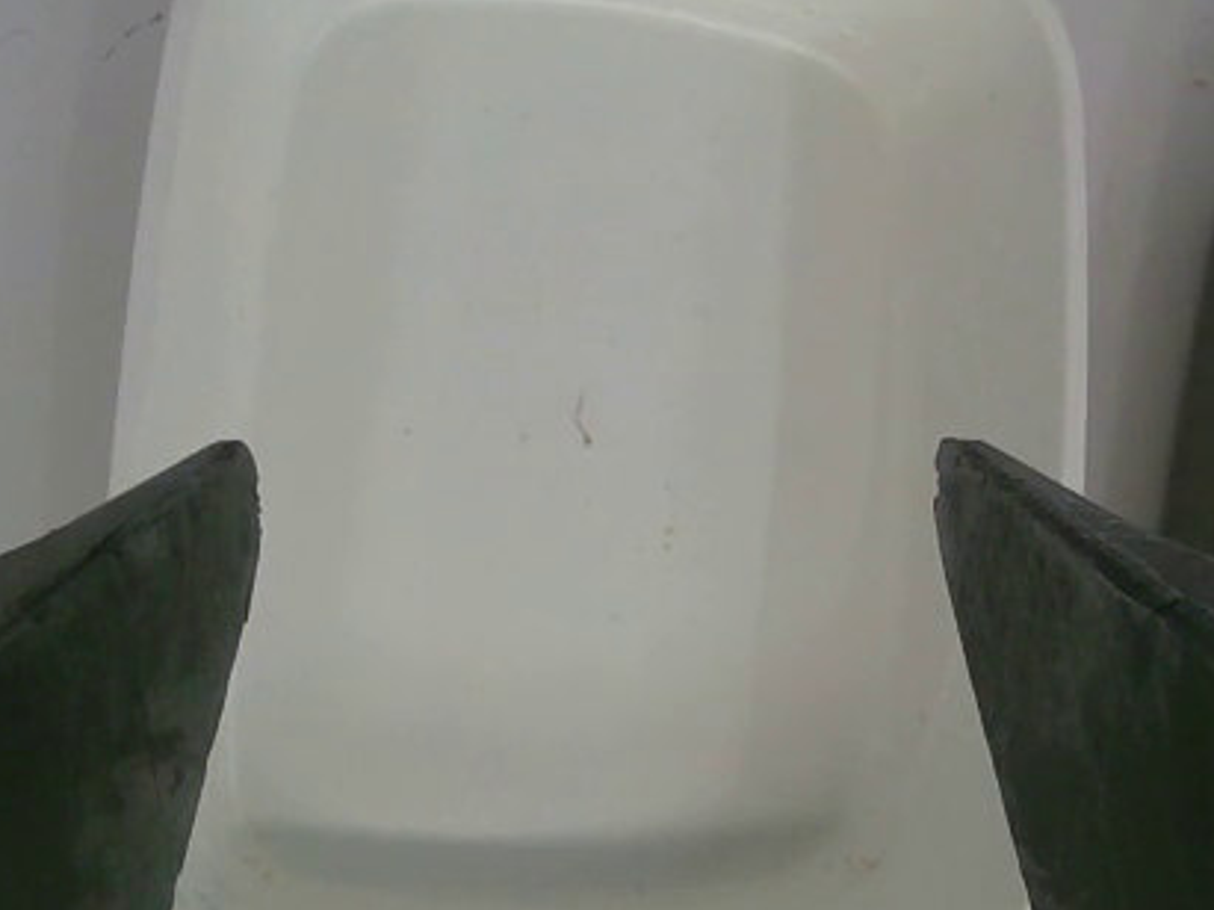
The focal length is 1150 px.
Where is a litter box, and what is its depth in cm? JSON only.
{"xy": [612, 190], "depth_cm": 40.5}
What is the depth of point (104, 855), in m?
0.105
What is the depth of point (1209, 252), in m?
0.462
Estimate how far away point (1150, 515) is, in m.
0.449
